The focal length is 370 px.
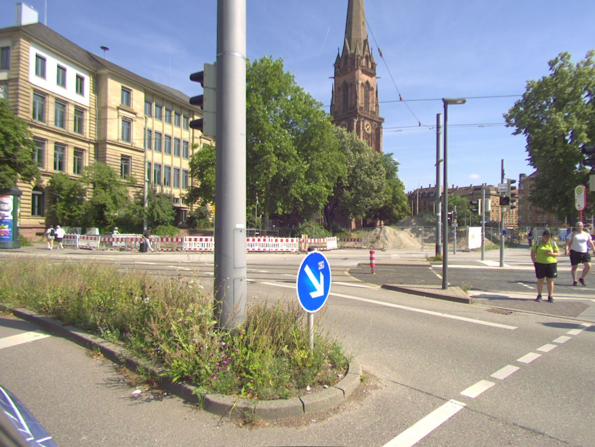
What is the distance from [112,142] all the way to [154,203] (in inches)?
588

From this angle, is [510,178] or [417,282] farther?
[510,178]

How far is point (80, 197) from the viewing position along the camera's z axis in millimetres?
40450

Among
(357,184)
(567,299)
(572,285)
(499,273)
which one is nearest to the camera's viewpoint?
(567,299)

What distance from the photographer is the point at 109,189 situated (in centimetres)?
3743

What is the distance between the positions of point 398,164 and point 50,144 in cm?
6188

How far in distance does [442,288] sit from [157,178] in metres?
50.0

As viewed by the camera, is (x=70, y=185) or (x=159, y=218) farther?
(x=70, y=185)

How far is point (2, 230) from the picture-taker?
2854 cm

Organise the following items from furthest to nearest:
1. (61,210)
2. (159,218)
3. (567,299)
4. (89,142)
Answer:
(89,142)
(61,210)
(159,218)
(567,299)

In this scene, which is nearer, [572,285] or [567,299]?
[567,299]

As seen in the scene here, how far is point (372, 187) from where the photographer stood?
1899 inches

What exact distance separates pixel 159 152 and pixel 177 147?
397 cm

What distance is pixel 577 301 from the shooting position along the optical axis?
305 inches

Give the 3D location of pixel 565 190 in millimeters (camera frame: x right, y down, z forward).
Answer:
(29730, -3506, 40264)

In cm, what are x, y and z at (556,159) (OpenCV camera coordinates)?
(2624, -622, 3672)

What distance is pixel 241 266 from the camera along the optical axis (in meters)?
16.0

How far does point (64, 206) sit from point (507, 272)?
39169 mm

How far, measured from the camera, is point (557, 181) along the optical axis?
41.3 metres

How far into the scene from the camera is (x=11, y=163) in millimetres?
30369

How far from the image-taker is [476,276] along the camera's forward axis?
42.2 feet

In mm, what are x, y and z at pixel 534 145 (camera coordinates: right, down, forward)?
(26526, -8438, 40600)

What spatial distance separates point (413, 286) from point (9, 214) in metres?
31.5
